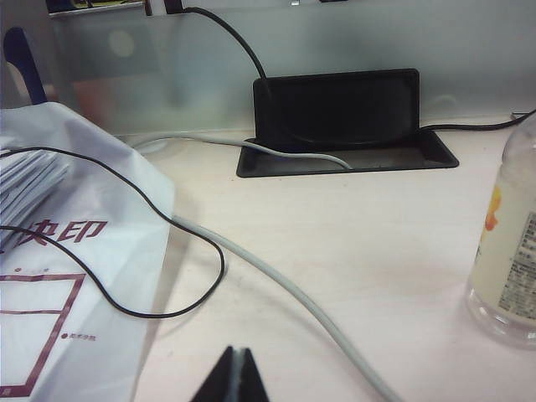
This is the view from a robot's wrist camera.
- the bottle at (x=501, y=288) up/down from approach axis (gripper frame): Down: 3.1 in
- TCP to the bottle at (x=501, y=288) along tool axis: 4.5 in
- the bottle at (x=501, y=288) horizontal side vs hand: Right
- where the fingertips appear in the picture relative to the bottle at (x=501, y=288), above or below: Below
